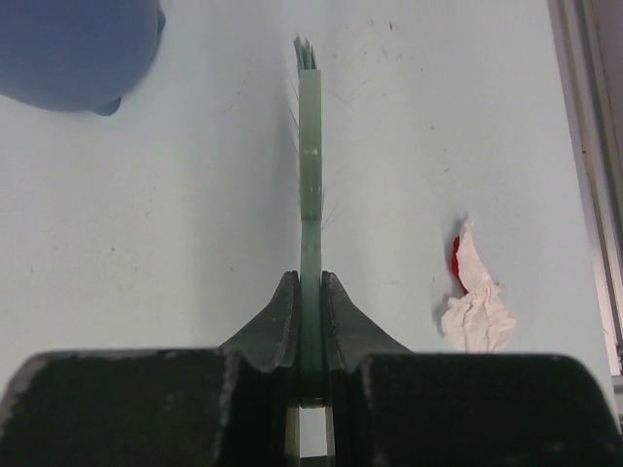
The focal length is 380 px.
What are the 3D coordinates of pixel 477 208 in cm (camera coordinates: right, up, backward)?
(17.2, 2.9, -40.5)

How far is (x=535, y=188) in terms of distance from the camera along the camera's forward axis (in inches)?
15.78

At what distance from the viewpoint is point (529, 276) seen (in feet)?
1.299

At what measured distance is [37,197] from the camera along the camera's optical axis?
0.452 meters

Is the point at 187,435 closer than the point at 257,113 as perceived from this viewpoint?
Yes

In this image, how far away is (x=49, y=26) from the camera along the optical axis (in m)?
0.306

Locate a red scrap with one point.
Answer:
(455, 256)

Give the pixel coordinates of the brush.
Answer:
[310,165]

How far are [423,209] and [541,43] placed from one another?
0.732 feet

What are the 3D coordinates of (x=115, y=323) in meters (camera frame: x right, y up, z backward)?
(-0.231, -0.101, -0.434)

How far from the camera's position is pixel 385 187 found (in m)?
0.415

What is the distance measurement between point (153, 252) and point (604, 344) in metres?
0.494

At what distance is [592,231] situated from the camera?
397 millimetres

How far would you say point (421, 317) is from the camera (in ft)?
1.325

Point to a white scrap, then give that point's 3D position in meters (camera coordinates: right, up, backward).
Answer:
[474,310], at (0.165, -0.078, -0.395)

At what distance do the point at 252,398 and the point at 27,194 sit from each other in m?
0.539

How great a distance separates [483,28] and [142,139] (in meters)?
0.406

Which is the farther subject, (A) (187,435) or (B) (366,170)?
(B) (366,170)

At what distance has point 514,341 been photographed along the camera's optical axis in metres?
0.394
